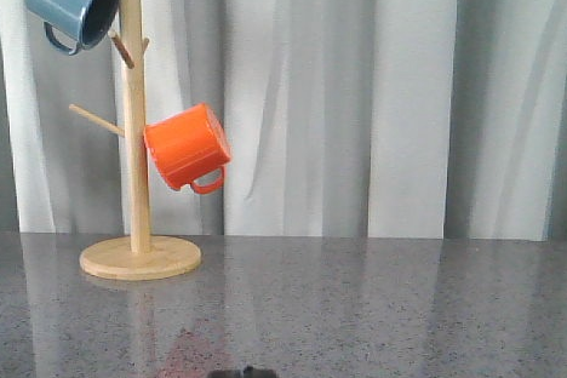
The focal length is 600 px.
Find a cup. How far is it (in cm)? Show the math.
Position in the image: (188, 144)
Opposite edges: (175, 115), (208, 193)
Size in pixels = √((208 − 175)² + (193 − 115)²) = 85 px
Real size ≈ 9.1 cm
Distance from the camera = focal length × real size ÷ size in pixels = 600 × 9.1 ÷ 85 = 64.2 cm
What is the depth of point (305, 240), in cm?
74.8
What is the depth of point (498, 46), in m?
0.687
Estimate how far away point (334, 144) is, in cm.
74.5
